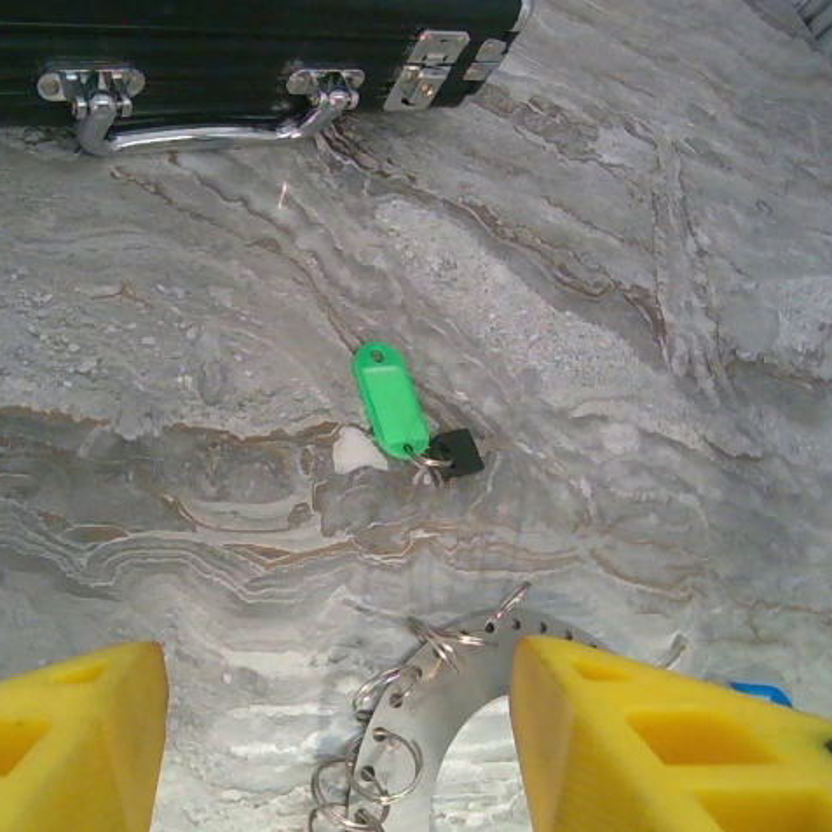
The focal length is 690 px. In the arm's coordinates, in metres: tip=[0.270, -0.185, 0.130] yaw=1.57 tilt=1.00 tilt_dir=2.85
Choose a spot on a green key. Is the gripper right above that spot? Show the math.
Green key: at (388, 398)
Going straight down, the gripper lands at: (165, 730)
Error right in the image ≈ 0.069 m
Error up in the image ≈ 0.116 m
Image right, in the arm's axes = (cos(yaw), sin(yaw)) = (cos(1.57), sin(1.57)) = (0.001, 1.000)
Image up, in the arm's axes = (-sin(yaw), cos(yaw)) = (-1.000, 0.001)
Move = error right × image right + error up × image up = 0.069 × (0.001, 1.000) + 0.116 × (-1.000, 0.001) = (-0.116, 0.069) m
Target = tip + move = (0.270, -0.185) + (-0.116, 0.069) = (0.154, -0.116) m
Distance to move = √((-0.116)² + 0.069²) = 0.135 m
Lined up (within 0.02 m)? 0.135 ≥ 0.02, so no
